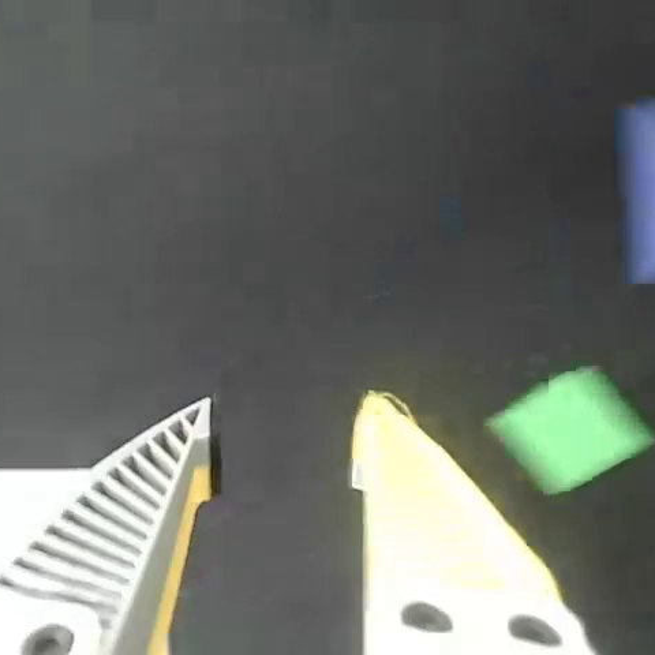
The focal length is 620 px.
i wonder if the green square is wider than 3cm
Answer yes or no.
yes
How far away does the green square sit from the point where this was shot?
~23.7cm
